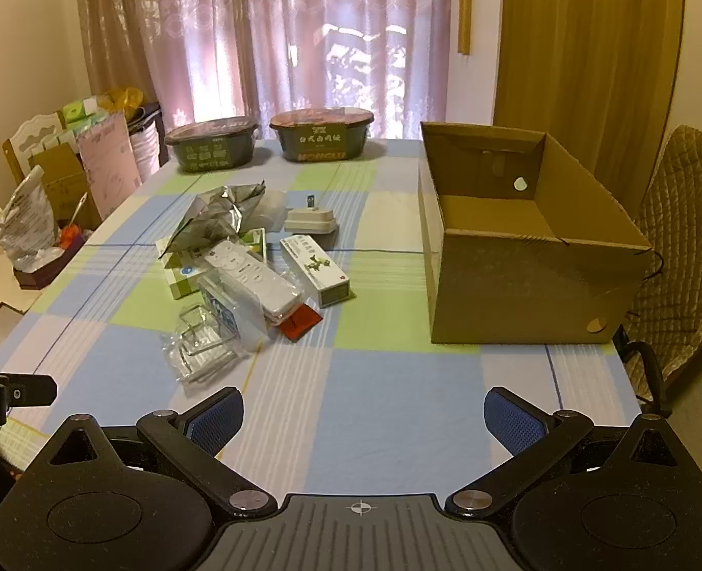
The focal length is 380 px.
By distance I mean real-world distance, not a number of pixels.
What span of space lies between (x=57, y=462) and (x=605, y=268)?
38.2cm

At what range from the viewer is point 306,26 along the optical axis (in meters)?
1.38

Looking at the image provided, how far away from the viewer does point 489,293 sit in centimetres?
32.9

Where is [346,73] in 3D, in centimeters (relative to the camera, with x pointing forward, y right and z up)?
(151.4, -2.6, 94.2)

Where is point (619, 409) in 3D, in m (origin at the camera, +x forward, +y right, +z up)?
(0.291, 0.261, -0.118)

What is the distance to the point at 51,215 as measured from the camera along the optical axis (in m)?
1.02

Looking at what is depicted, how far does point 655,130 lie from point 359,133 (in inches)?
31.15

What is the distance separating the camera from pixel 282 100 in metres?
1.59

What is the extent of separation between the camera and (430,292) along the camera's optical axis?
0.39 m

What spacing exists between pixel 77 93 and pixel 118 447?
7.819 ft

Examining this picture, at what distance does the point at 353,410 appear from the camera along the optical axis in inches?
12.63

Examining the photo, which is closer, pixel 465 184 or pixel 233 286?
pixel 233 286

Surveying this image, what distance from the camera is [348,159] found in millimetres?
755

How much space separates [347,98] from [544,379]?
1586 mm

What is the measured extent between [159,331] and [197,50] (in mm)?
1583

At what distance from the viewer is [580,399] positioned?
307 mm

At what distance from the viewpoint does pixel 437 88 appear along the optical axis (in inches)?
58.27

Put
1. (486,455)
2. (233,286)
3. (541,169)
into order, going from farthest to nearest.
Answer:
(541,169)
(233,286)
(486,455)

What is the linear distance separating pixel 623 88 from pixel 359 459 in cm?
98.4

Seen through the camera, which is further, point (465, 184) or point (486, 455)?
point (465, 184)

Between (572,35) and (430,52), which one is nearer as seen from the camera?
(572,35)

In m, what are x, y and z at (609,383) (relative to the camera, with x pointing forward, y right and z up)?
(0.315, 0.263, -0.098)

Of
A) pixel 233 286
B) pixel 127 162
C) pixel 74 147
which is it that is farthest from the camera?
pixel 127 162
